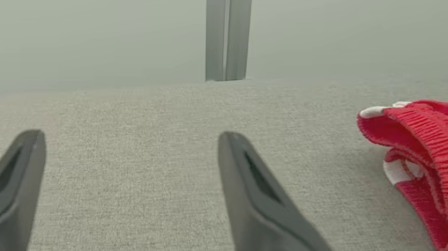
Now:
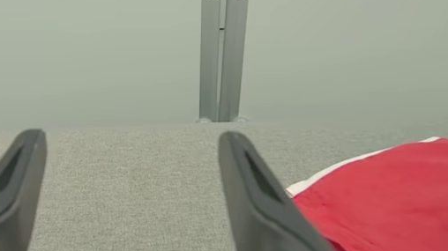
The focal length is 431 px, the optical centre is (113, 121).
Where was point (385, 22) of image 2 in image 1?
out of view
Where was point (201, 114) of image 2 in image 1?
[207, 69]
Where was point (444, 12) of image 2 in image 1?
out of view
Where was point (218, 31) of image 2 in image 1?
out of view
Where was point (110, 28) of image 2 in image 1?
out of view
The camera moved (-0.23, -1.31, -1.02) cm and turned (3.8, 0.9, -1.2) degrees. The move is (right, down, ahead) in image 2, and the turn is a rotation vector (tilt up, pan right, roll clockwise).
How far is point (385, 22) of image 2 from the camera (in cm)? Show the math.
Same point in image 1: out of view, so can't triangulate
Estimated depth ≈ 75.0 cm
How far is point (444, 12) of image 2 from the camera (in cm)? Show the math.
Same point in image 1: out of view, so can't triangulate
Estimated depth ≈ 74.1 cm
